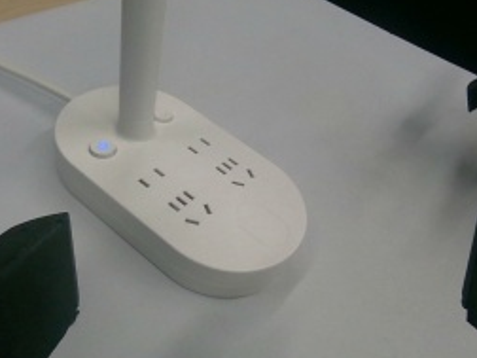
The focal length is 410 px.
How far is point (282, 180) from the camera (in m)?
0.269
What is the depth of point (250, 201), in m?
0.250
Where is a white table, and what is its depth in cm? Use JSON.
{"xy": [400, 88], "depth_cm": 45.3}
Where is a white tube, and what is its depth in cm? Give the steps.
Location: (142, 52)
Endpoints: (119, 53), (159, 57)
Apparent size = sqrt((159 - 119)^2 + (57 - 53)^2) = 40 px
Physical size ≈ 2.2 cm
Depth = focal length * physical size / apparent size = 410 * 2.2 / 40 = 22.6 cm
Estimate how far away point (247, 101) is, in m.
0.373
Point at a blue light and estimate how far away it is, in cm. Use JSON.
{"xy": [105, 148], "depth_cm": 24.9}
